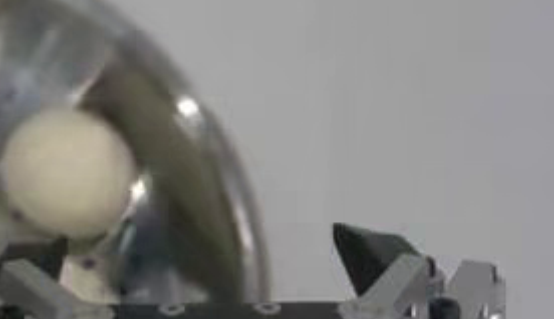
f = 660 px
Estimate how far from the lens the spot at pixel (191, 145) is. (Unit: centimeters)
36.5 cm
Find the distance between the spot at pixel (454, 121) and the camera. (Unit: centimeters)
51.0 cm
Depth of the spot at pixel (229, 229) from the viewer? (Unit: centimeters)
34.2 cm
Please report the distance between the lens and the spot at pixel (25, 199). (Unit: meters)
0.322 m
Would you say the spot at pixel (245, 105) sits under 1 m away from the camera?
Yes
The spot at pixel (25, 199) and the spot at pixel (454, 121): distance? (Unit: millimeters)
320 mm
